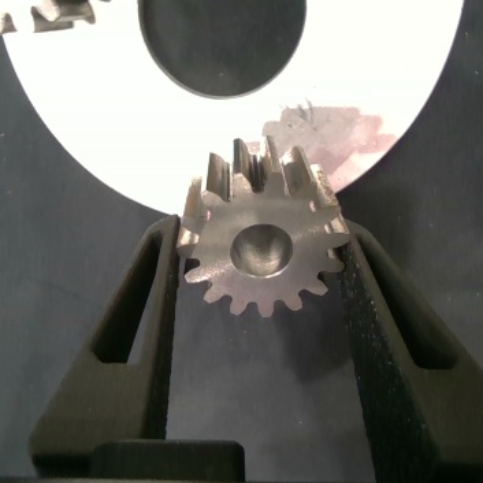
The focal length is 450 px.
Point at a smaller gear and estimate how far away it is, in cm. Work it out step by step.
Position in the image: (263, 253)
Opposite edges: (185, 213), (344, 244)
Span in the image = √((344 − 185)² + (244 − 213)²) = 162 px
Physical span ≈ 3.9 cm
Distance = focal length × physical span / span in the image = 450 × 3.9 / 162 = 10.8 cm
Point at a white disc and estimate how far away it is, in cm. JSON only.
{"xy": [96, 111], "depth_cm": 14.6}
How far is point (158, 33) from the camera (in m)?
0.139
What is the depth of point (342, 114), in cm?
14.2
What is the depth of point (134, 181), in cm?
15.6
